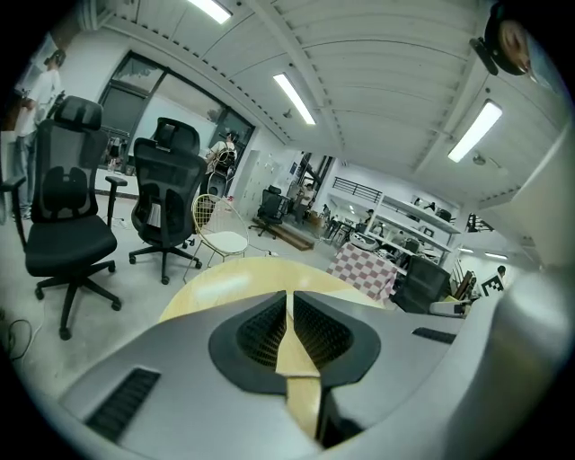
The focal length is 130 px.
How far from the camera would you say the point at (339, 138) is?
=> About 289 centimetres
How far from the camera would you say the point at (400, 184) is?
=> About 486 centimetres
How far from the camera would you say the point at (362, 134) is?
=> About 242 centimetres
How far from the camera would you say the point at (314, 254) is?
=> About 321 centimetres
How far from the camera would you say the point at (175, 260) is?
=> About 110 centimetres
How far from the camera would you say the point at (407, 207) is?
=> About 224 centimetres
